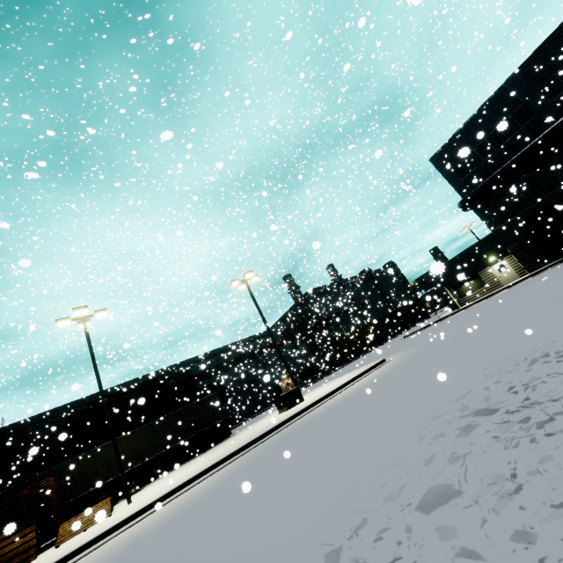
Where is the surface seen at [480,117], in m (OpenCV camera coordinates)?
(18.69, -15.39, 26.41)

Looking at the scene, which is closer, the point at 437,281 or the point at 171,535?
the point at 171,535

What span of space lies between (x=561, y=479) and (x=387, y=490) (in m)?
1.69

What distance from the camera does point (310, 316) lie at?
59.3m

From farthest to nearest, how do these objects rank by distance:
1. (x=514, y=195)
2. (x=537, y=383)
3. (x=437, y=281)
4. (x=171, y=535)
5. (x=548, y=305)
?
1. (x=437, y=281)
2. (x=514, y=195)
3. (x=548, y=305)
4. (x=171, y=535)
5. (x=537, y=383)

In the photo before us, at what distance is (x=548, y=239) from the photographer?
24625 mm

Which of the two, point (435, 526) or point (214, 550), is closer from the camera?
point (435, 526)

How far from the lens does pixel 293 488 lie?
16.0 ft

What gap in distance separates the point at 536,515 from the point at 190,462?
2056 cm

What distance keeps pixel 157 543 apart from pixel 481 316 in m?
17.0

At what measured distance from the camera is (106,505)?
13.0 metres

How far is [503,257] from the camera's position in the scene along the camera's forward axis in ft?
89.2

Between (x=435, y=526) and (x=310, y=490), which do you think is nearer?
(x=435, y=526)

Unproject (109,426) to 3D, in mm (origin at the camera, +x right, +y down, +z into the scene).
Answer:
(-8577, 7217, 14039)

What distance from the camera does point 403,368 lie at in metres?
11.9

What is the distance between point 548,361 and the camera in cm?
447

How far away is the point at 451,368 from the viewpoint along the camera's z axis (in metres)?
7.42

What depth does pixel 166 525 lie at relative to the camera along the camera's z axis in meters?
6.91

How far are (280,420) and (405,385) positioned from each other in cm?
825

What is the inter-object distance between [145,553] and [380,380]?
9.36 meters

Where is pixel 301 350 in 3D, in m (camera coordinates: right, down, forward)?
(3.46, 12.07, 49.22)

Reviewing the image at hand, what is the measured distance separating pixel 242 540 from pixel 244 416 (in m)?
39.5

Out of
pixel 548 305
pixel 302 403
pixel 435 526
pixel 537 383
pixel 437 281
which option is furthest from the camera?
pixel 437 281
